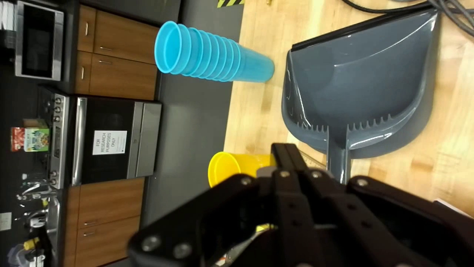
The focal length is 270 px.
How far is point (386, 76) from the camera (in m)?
0.408
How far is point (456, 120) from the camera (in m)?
0.359
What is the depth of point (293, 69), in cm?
51.7
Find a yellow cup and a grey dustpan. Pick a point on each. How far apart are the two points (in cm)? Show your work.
Yellow cup: pixel (242, 163), depth ≈ 47.9 cm
Grey dustpan: pixel (363, 81), depth ≈ 43.1 cm
Difference across the image ≈ 23.3 cm
Depth difference = 47.9 - 43.1 = 4.8 cm
Total distance = √(difference across the image² + depth difference²) = √(23.3² + 4.8²) = 23.8 cm
